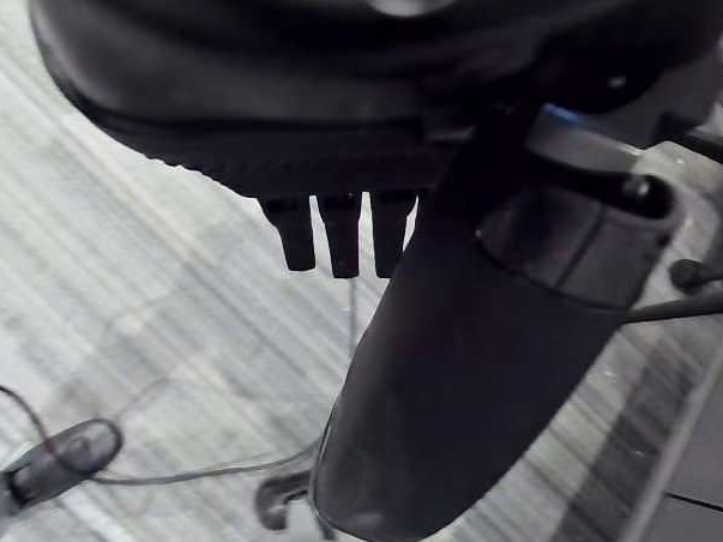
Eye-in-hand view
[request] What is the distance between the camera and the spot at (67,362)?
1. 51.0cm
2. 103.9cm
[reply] 1
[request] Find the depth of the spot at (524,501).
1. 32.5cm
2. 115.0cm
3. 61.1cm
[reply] 3
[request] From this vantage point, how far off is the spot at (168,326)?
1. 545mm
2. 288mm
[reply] 1
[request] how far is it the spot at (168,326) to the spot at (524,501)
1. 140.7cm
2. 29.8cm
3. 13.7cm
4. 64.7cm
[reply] 4
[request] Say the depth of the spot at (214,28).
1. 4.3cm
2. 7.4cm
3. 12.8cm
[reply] 1
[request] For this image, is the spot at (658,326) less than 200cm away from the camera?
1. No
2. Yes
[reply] 2
